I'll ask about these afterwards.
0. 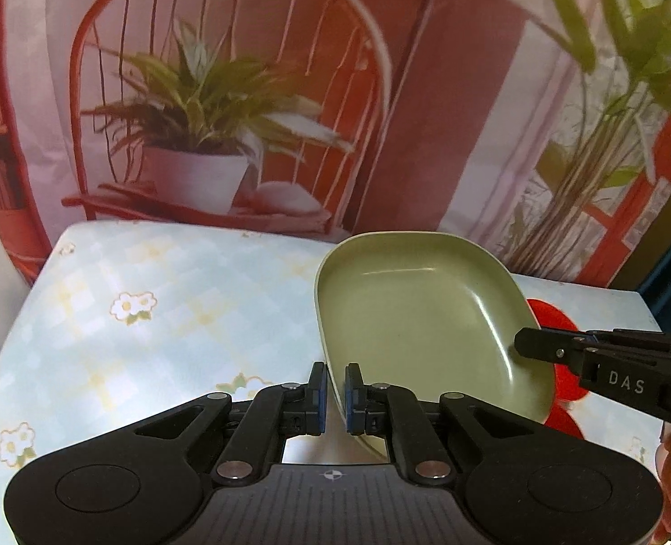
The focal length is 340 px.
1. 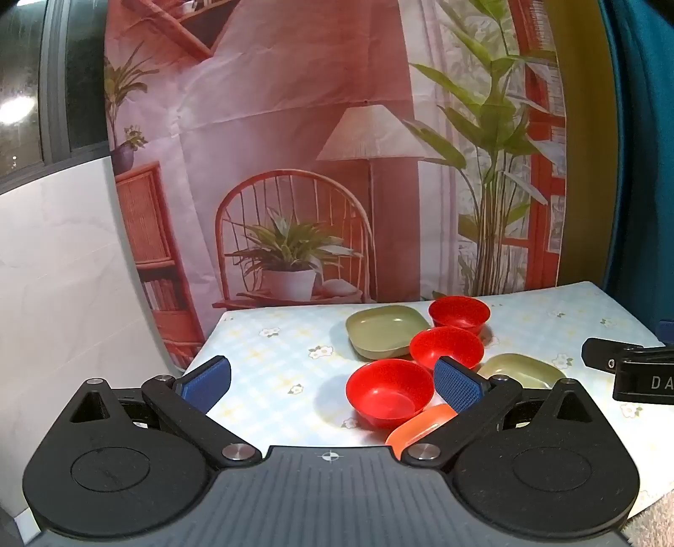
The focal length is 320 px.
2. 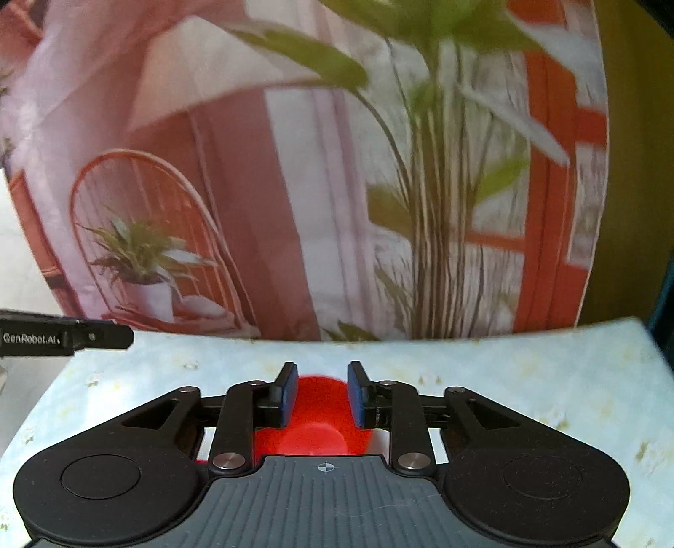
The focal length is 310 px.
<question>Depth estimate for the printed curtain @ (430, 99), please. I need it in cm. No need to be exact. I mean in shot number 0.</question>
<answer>32 centimeters</answer>
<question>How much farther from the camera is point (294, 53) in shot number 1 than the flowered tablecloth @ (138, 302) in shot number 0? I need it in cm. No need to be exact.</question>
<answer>30 centimeters</answer>
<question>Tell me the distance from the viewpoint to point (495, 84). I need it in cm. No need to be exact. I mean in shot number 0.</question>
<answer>30 centimeters</answer>
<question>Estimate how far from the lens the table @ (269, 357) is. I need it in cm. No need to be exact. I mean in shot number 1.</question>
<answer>56 centimeters</answer>
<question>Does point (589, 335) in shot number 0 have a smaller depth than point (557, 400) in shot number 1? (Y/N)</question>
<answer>N</answer>
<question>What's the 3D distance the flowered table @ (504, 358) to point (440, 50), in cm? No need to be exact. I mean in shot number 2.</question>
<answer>34 centimeters</answer>
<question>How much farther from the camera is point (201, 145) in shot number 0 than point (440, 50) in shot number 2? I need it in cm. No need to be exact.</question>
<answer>14 centimeters</answer>
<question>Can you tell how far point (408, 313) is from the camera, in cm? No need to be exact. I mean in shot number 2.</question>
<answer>42 centimeters</answer>
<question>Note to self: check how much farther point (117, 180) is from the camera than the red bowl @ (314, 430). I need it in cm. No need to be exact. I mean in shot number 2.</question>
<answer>12 centimeters</answer>
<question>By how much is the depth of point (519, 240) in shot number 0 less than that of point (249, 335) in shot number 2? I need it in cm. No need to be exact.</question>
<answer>8 centimeters</answer>
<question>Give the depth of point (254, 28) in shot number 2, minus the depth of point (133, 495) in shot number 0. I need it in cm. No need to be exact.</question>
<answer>21 centimeters</answer>
